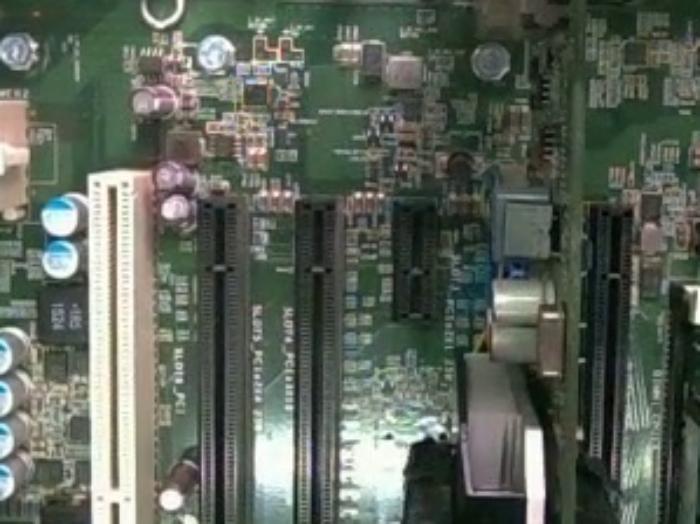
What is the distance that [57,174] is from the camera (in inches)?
8.05

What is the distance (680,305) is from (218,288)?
99 millimetres

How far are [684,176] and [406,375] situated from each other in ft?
0.245

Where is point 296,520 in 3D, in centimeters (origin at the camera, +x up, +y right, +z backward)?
(-5.7, -1.1, -21.1)

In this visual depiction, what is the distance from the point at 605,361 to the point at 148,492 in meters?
0.102

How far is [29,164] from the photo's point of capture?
204 millimetres

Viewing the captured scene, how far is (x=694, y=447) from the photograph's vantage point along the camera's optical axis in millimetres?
190

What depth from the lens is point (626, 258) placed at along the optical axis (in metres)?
0.191

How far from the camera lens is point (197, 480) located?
21.1 centimetres

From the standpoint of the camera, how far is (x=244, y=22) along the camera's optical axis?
0.197m

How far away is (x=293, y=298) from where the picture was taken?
204 mm

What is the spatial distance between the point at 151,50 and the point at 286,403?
0.082 meters

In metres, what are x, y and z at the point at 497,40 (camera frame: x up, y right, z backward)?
(0.047, 0.032, -0.192)

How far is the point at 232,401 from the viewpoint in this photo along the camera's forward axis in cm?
20.8

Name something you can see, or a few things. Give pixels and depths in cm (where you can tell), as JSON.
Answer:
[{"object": "gpu", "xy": [509, 471]}, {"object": "motherboard", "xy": [317, 85], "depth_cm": 19.7}]
